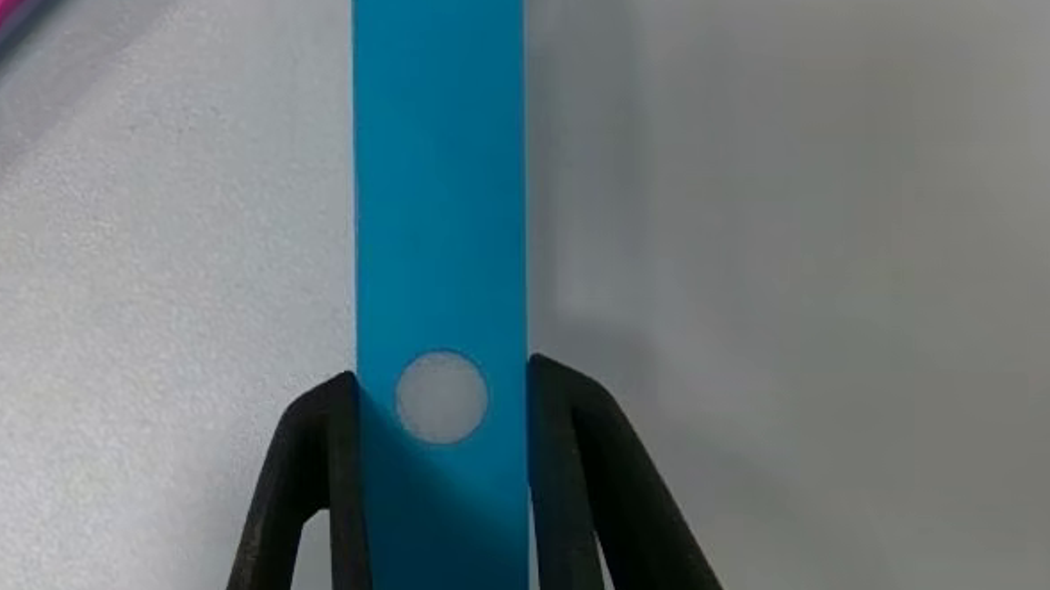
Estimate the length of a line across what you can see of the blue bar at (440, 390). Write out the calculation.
Actual size ≈ 1.8 cm
Edge pixels: (362, 391), (526, 389)
Apparent size = √((526 − 362)² + (391 − 389)²) = 164 px
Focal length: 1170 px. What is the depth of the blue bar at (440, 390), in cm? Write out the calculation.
Depth = focal length × actual size / apparent size = 1170 × 1.8 / 164 = 12.8 cm
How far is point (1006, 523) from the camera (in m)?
0.148
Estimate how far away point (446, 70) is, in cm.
12.7
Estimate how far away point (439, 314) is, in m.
0.128
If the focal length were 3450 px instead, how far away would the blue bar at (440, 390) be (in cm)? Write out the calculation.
Depth = focal length × actual size / apparent size = 3450 × 1.8 / 164 = 37.9 cm
